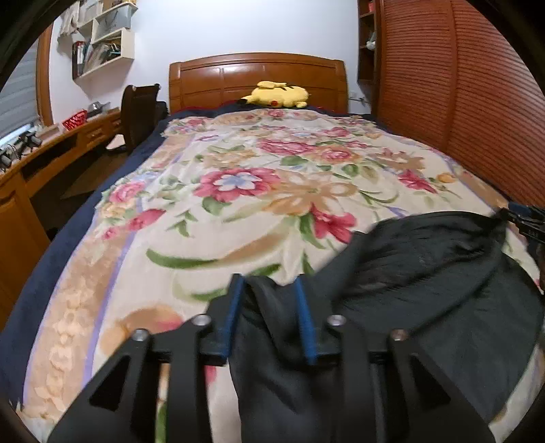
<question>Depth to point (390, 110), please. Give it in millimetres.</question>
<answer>~1112 mm.</answer>
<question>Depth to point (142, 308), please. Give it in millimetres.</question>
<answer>~220 mm.</answer>
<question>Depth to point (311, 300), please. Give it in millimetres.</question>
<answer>~91 mm.</answer>
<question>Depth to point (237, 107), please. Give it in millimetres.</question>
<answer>~1192 mm.</answer>
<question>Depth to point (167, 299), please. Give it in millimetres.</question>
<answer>~235 mm.</answer>
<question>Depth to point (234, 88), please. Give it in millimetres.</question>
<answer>~1295 mm.</answer>
